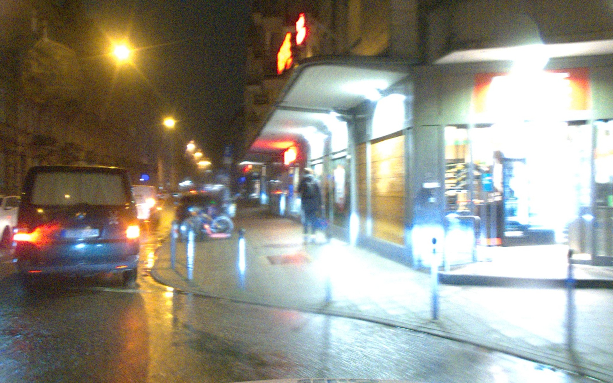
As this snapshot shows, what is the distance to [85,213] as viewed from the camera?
7764 millimetres

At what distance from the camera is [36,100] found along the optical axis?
36.0m

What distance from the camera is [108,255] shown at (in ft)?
25.7

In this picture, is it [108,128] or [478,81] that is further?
[108,128]

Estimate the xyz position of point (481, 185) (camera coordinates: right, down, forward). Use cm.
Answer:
(296, -4, 894)

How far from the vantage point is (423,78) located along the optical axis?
9.07 metres

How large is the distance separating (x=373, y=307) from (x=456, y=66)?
4.46 m

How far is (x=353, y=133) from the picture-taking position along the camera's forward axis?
13175 mm

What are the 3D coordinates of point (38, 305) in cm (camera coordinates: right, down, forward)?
(-388, 159, 733)

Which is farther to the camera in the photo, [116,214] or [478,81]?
[478,81]

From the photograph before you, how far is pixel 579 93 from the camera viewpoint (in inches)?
335

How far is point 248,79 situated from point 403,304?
34528 mm

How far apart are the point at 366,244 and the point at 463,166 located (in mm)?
3888

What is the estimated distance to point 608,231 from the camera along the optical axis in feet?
28.1

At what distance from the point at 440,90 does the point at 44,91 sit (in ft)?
114

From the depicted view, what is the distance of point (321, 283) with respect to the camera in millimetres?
8283

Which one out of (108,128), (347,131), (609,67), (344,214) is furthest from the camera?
(108,128)

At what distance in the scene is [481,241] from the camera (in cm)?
910

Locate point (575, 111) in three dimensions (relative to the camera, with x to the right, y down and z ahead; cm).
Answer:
(436, -121, 850)

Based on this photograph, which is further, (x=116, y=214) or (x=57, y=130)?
(x=57, y=130)

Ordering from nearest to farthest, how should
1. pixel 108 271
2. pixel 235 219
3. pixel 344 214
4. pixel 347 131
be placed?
pixel 108 271
pixel 347 131
pixel 344 214
pixel 235 219

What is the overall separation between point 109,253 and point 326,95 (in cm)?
580

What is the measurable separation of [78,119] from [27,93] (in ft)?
30.9
